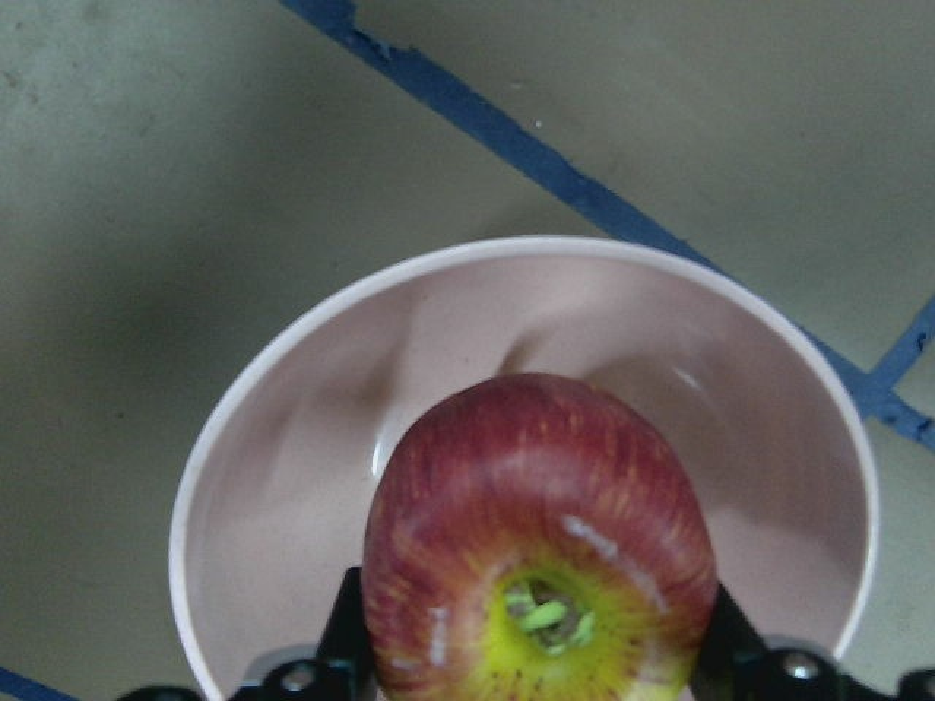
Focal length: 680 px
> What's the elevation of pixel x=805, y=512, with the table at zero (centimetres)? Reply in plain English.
Measured up from the table, pixel x=805, y=512 is at 4.7 centimeters.
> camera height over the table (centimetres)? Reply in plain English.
The camera is 18.9 centimeters above the table.
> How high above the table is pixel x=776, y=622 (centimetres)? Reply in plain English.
Pixel x=776, y=622 is 5.3 centimeters above the table.
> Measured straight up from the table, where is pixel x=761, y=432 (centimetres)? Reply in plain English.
Measured up from the table, pixel x=761, y=432 is at 2.8 centimeters.
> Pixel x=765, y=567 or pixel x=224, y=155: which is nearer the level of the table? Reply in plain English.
Of pixel x=765, y=567 and pixel x=224, y=155, pixel x=224, y=155 is lower.
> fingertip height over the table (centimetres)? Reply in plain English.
To bring its tips level with the table, the hand must descend 5.5 centimeters.
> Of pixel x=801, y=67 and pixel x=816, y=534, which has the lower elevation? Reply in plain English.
Of pixel x=801, y=67 and pixel x=816, y=534, pixel x=801, y=67 is lower.
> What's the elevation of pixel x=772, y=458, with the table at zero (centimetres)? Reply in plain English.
Relative to the table, the height of pixel x=772, y=458 is 3.3 centimeters.
